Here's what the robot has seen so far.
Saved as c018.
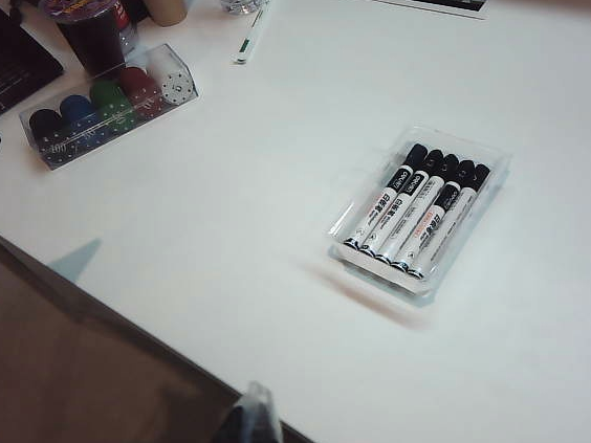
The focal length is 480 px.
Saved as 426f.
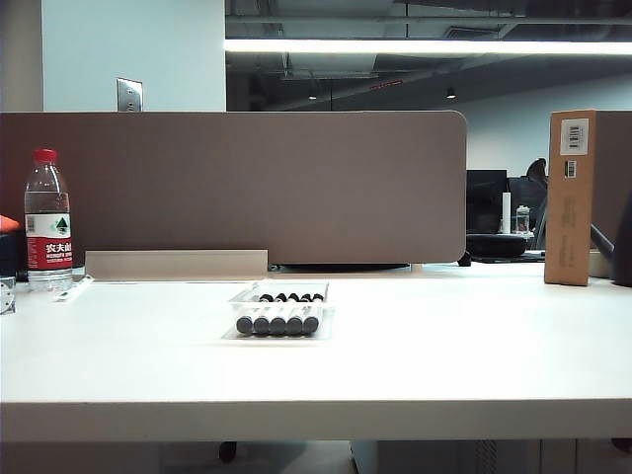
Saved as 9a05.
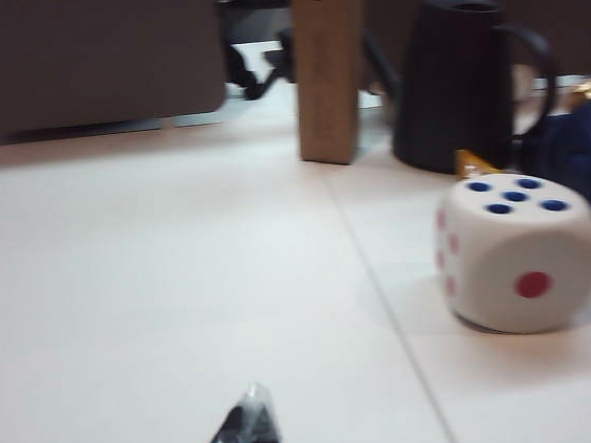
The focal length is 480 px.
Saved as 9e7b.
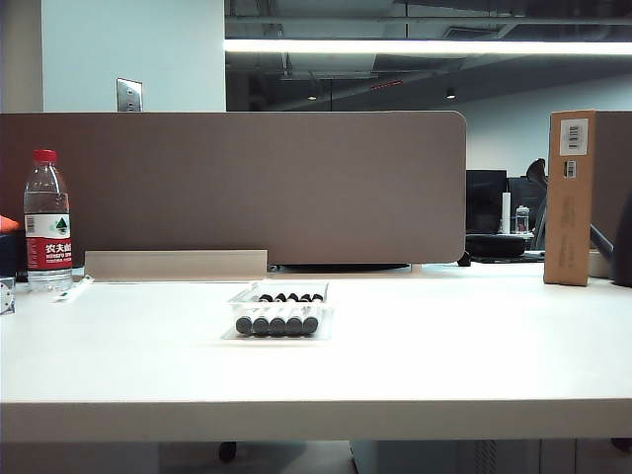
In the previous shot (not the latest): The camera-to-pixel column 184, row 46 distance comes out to 67.8 cm.
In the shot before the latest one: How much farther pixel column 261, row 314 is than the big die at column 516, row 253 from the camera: 6.4 cm.
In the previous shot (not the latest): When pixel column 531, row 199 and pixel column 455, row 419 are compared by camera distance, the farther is pixel column 531, row 199.
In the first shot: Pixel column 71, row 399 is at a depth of 39.7 cm.
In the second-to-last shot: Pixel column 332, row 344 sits 31.8 cm from the camera.
